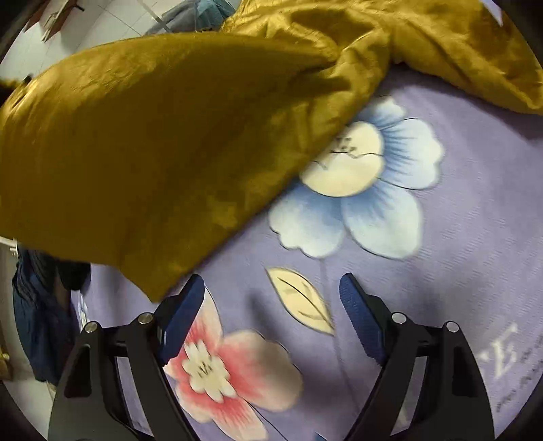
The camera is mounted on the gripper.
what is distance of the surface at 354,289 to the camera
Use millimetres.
92 mm
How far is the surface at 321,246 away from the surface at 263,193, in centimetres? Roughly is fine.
5 cm
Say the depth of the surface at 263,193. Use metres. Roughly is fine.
0.15 m
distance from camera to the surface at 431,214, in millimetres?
96 mm
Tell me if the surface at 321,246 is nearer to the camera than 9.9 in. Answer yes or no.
yes
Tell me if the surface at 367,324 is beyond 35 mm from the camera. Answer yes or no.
yes
